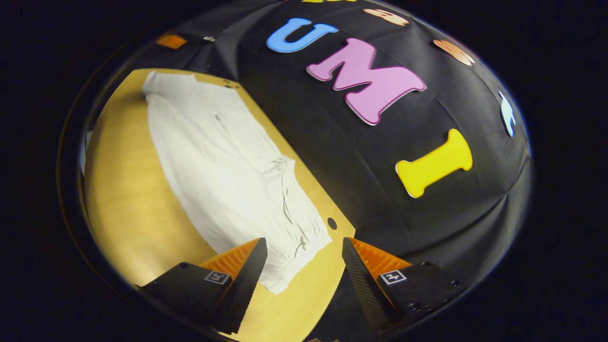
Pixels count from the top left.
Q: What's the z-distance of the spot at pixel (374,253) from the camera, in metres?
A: 0.100 m.
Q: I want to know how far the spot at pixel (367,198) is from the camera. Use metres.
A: 0.578 m.
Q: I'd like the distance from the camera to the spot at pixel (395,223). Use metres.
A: 0.552 m.
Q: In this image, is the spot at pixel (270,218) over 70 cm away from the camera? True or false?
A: False.
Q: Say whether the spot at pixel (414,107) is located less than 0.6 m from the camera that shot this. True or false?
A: True.
